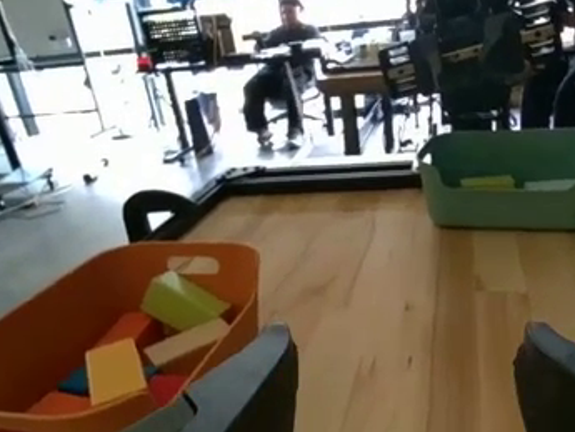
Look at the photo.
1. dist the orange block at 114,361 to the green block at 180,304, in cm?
8.7 cm.
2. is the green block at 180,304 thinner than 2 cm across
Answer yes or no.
No.
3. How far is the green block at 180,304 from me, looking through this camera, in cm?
39.8 cm.
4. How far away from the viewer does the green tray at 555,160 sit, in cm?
54.8 cm.
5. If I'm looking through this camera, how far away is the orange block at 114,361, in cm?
31.6 cm.
